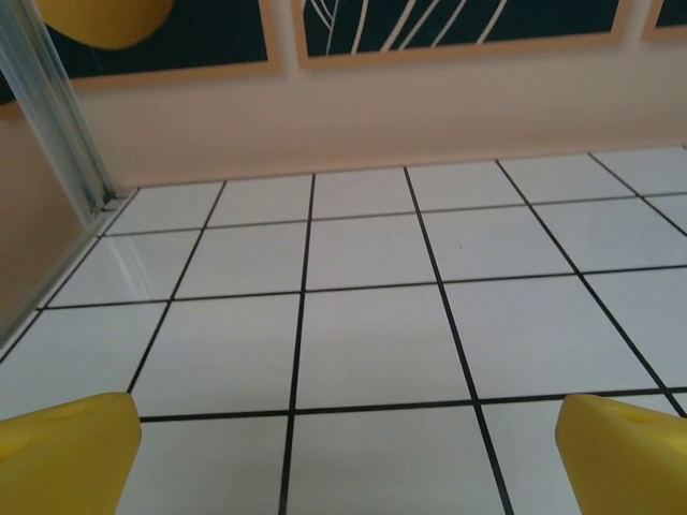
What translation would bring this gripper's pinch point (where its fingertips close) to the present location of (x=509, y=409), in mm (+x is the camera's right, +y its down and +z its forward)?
(87, 45, 129)

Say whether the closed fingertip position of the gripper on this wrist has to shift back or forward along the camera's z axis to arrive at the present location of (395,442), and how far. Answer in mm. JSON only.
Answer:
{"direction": "forward", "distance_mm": 119}

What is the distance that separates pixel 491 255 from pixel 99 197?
449 mm

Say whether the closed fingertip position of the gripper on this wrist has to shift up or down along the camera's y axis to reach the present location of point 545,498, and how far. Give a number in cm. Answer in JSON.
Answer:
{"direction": "down", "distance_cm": 7.1}

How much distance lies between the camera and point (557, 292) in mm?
290

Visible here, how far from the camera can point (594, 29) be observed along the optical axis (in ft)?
1.393

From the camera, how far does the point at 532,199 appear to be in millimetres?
393

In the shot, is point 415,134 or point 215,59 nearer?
point 215,59

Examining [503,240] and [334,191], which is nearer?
[503,240]

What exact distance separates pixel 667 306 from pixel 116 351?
0.360 metres

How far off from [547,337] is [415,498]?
13.0cm

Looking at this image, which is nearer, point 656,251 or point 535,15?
point 656,251

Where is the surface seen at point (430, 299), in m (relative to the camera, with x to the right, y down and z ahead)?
(0.062, 0.028, 0.294)

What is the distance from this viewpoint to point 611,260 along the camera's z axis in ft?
1.025

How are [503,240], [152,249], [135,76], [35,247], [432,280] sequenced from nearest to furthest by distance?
[432,280], [503,240], [152,249], [35,247], [135,76]

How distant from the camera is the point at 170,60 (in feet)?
1.452

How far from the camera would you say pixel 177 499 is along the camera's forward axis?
0.198 metres

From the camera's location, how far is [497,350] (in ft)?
0.835

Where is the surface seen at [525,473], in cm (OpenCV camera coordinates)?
(8.5, 9.9, 19.5)

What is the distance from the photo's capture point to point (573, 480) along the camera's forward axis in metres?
0.090

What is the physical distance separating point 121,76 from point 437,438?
1.538 feet

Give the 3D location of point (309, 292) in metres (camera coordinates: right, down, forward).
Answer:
(-0.023, 0.024, 0.311)

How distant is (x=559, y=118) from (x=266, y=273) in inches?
14.75

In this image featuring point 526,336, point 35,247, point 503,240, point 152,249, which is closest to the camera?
point 526,336

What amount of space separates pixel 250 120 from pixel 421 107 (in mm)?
191

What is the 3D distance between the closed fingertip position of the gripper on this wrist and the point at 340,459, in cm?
13.1

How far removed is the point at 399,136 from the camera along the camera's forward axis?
48.5cm
